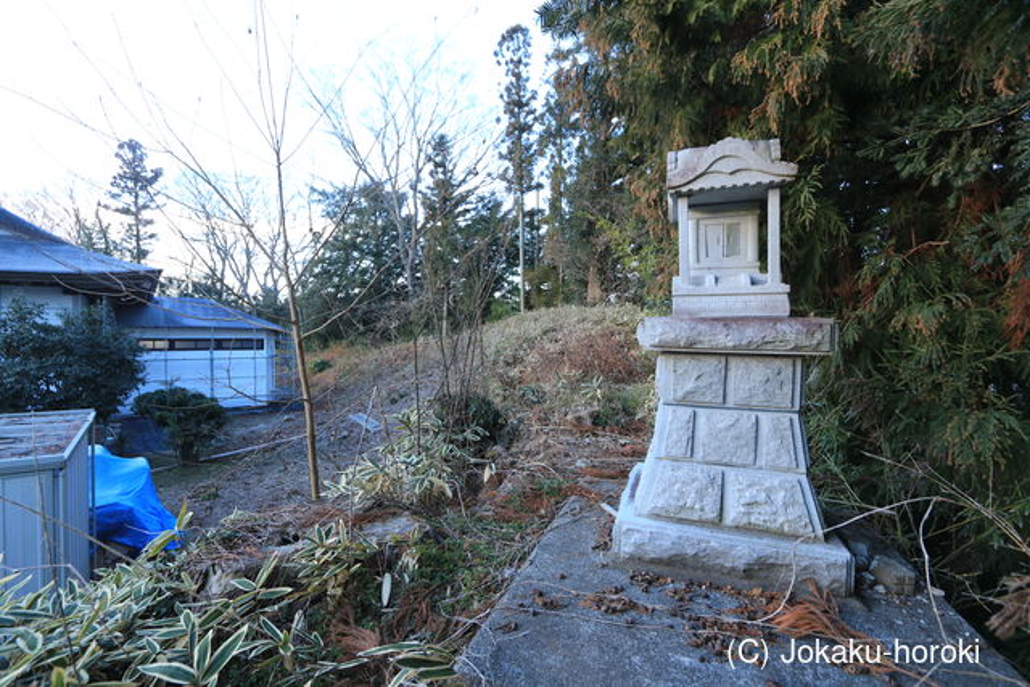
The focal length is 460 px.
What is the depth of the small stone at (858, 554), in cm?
169.2
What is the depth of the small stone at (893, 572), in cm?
160.1
